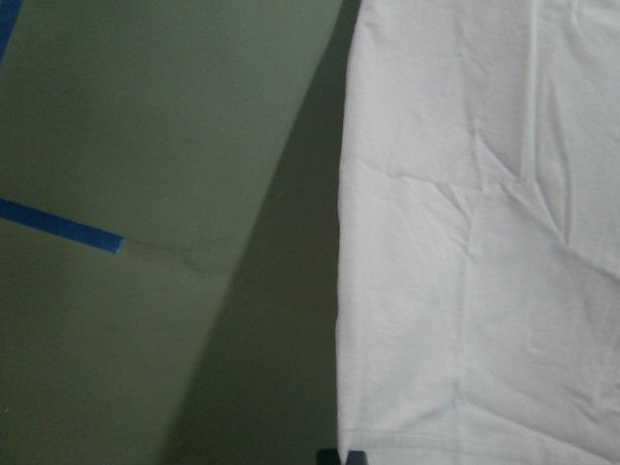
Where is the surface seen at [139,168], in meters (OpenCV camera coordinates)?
(-0.093, -0.036, 0.245)

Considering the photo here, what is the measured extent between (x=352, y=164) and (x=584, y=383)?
19.1 cm

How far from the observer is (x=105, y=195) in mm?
243

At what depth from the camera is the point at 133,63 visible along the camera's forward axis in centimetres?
24.2

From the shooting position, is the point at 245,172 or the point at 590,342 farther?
the point at 590,342

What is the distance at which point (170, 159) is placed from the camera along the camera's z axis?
0.808 feet

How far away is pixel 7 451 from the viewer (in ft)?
0.79

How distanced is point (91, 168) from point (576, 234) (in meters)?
0.28

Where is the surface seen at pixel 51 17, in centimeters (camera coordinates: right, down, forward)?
(-13.7, -11.5, 23.7)

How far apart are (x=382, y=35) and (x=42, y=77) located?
0.19m

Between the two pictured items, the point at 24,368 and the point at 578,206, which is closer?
the point at 24,368

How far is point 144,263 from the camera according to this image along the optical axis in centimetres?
24.7

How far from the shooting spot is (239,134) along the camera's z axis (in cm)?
25.0

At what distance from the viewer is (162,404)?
9.89 inches

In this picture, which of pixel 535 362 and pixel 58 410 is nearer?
pixel 58 410

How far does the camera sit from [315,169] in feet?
0.83

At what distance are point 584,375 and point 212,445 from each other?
0.731ft

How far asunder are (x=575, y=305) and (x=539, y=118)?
4.48 inches

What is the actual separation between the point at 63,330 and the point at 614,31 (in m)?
0.36

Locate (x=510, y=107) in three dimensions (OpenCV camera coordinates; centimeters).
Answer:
(11.7, -7.5, 26.4)

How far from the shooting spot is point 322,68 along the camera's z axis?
0.25 metres
